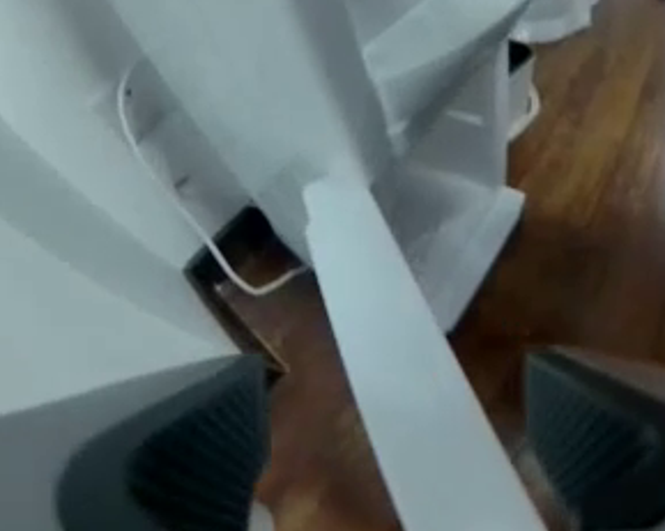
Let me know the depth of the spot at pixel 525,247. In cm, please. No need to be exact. Seen from the camera, the spot at pixel 525,247 lies at a depth of 50 centimeters.
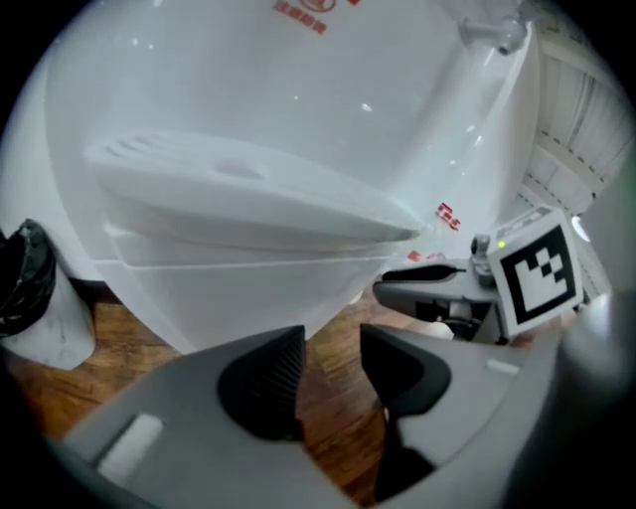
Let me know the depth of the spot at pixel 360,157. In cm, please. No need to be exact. Seen from the camera, the spot at pixel 360,157 lies at a depth of 10 centimeters.
